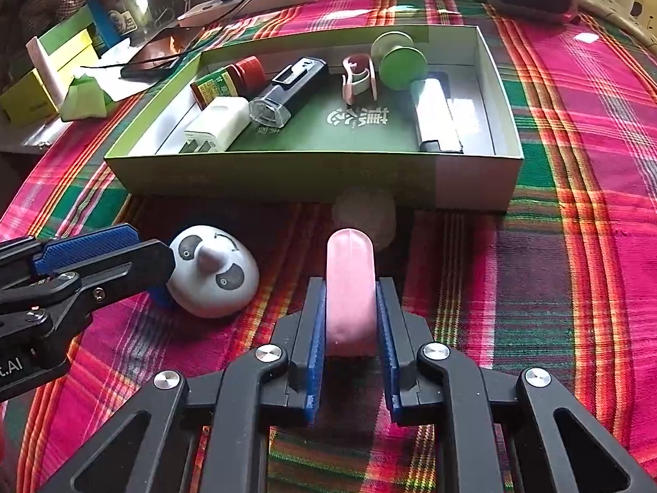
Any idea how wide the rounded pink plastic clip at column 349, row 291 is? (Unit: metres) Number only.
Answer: 0.017
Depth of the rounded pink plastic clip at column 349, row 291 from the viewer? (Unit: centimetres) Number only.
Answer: 11.0
